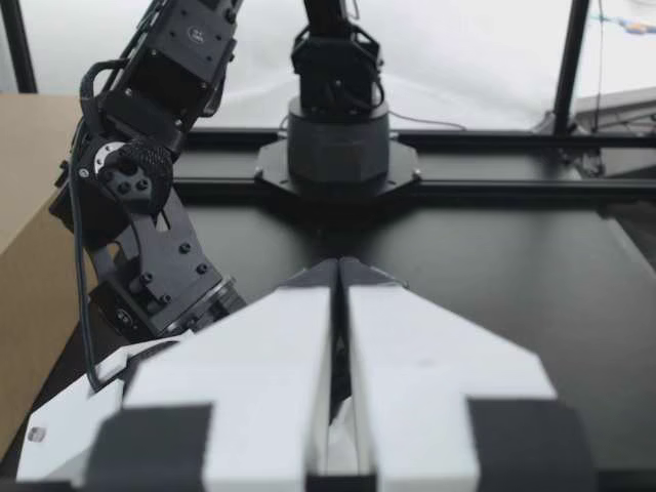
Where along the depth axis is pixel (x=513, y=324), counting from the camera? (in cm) 57.0
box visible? yes
